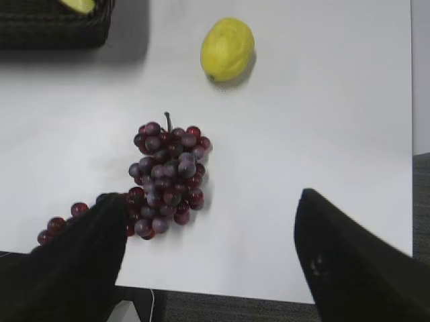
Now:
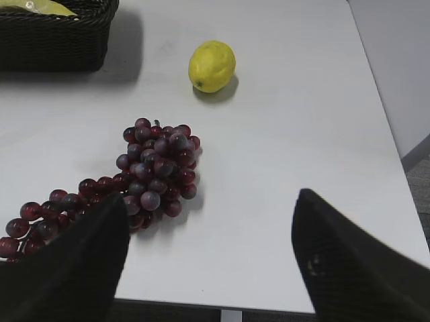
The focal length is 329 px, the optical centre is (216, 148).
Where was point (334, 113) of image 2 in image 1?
[355, 102]
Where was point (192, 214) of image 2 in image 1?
[200, 215]
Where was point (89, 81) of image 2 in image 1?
[94, 60]
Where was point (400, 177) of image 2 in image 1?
[406, 179]
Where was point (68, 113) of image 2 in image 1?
[78, 102]
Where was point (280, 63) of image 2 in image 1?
[307, 30]
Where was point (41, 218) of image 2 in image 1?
hidden
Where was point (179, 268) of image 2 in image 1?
[188, 265]
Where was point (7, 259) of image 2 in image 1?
hidden
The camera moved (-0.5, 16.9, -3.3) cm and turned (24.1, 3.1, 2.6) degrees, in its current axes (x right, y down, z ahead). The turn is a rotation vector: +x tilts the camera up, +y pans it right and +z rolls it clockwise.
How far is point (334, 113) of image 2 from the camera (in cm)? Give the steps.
Match in image 1: (355, 102)
Lens distortion: small
Without the rotation = (355, 102) rotated by (-24.1, -3.1, -2.6) degrees = (339, 237)
Shift in y = 237 − 113 = 124 px
Pixels from centre = 237 − 148 = 89 px
Depth = (focal length × move down − pixels from centre × move ahead) ÷ shift = (329 × 16.9 − 89 × (-3.3)) ÷ 124 = (5560.1 − (-293.7)) ÷ 124 = 5853.8 ÷ 124 = 47.2 cm
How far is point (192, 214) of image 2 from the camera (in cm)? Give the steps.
Match in image 1: (200, 215)
Lens distortion: small
Without the rotation = (200, 215) rotated by (-24.1, -3.1, -2.6) degrees = (184, 386)
Shift in y = 386 − 214 = 172 px
Pixels from centre = 386 − 148 = 238 px
Depth = (focal length × move down − pixels from centre × move ahead) ÷ shift = (329 × 16.9 − 238 × (-3.3)) ÷ 172 = (5560.1 − (-785.4)) ÷ 172 = 6345.5 ÷ 172 = 36.9 cm
